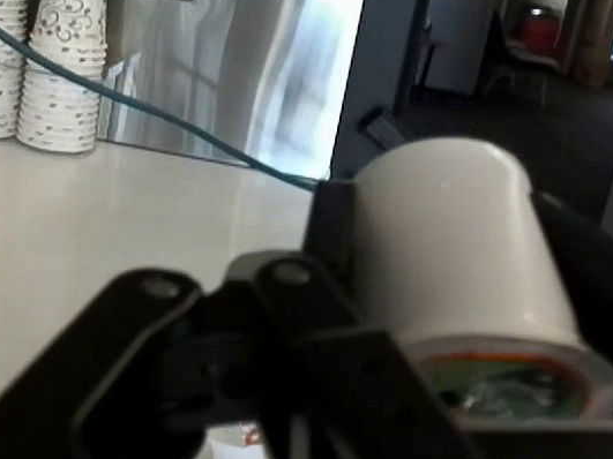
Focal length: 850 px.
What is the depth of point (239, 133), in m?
1.075
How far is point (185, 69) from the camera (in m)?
1.054
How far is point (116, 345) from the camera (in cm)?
10.7
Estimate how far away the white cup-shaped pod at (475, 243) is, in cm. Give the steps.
Physical size: about 3.3 cm
Opposite edges: (356, 243), (545, 243)
Size in the image = 545 - 356 = 189 px
Depth = focal length * physical size / size in the image = 850 * 3.3 / 189 = 14.8 cm
